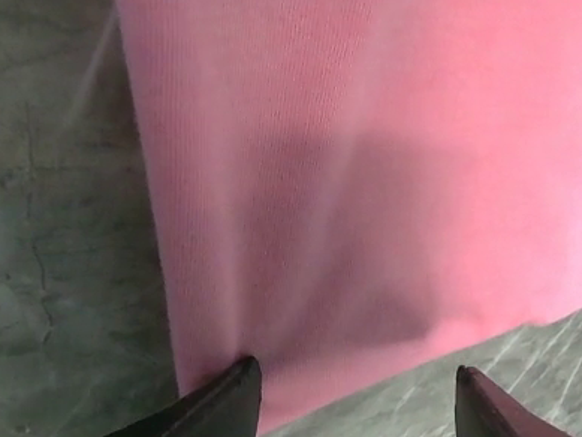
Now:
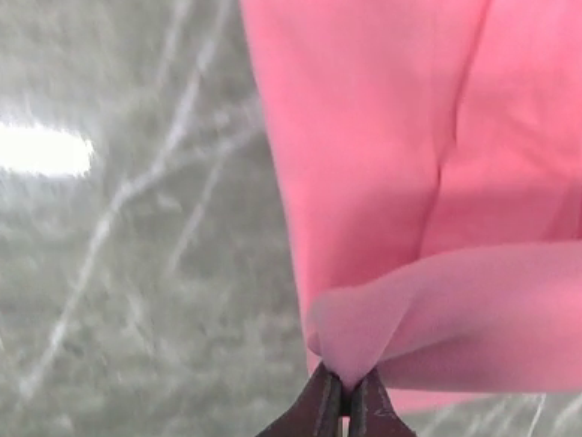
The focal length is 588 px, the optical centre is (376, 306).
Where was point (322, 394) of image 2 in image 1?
on the gripper
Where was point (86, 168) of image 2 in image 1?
out of view
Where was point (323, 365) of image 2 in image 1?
on the gripper
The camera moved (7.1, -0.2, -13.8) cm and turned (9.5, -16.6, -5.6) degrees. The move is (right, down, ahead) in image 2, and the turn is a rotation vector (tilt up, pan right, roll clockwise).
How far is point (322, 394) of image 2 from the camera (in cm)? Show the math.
Match in image 1: it moves with the camera, so can't triangulate
Depth ≈ 11.8 cm
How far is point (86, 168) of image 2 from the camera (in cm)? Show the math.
Match in image 1: out of view, so can't triangulate
Depth ≈ 21.9 cm
